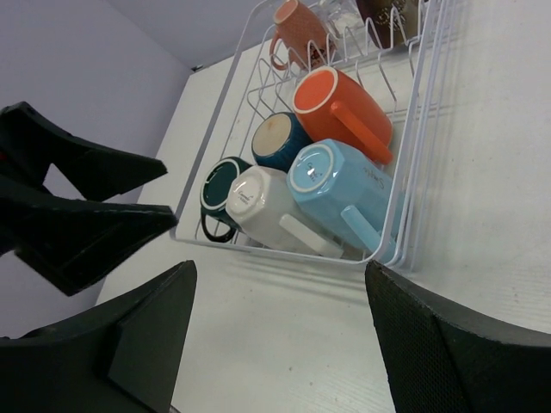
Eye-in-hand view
(1) Determine the distance from point (366, 74) to point (148, 22). Use inches. Tell me briefly.
Solution: Close to 25.1 inches.
(2) how far is point (135, 221) from point (367, 131) in real life
Use inches. Tell me briefly.
Solution: Estimated: 8.7 inches.
(3) what is distance of point (220, 169) to the camera
Use inches. Tell me briefly.
Solution: Approximately 16.9 inches.
(4) How far does point (366, 74) lie from the point of view of this shot? Use inches. Answer in a sentence.
Solution: Point (366, 74) sits about 19.1 inches away.
(5) What distance separates point (367, 131) from the camera? Use inches. Tell me briefly.
Solution: Roughly 12.8 inches from the viewpoint.
(6) From the camera, how far is point (135, 221)? Use inches. Tell me briefly.
Solution: About 9.0 inches.
(7) Looking at this photo, what's the depth of point (144, 161)? Use inches. Answer in a sentence.
Solution: The camera is 12.0 inches from point (144, 161).
